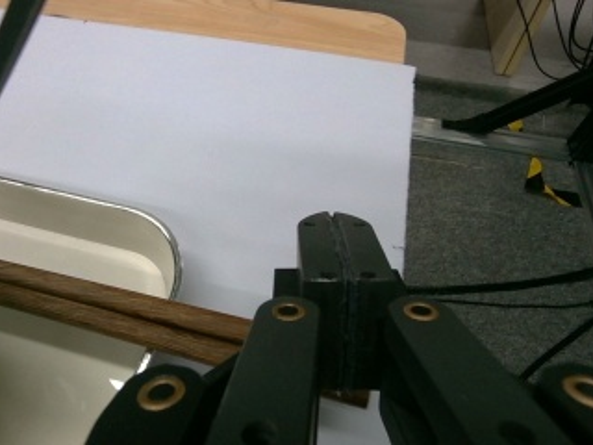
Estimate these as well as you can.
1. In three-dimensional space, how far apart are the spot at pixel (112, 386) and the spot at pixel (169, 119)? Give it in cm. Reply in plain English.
The direct distance between the spot at pixel (112, 386) and the spot at pixel (169, 119) works out to 12.2 cm.
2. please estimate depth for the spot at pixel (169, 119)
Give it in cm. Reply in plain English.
The distance from the camera to the spot at pixel (169, 119) is 19.2 cm.
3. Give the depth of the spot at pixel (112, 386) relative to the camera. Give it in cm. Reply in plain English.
Along the camera's viewing axis, the spot at pixel (112, 386) is 12.0 cm out.
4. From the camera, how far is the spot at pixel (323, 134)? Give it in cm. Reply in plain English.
Looking through the camera, the spot at pixel (323, 134) is about 18.8 cm away.
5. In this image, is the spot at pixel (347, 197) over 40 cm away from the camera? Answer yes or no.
no
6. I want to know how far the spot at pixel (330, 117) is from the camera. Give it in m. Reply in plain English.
The distance from the camera to the spot at pixel (330, 117) is 0.195 m.
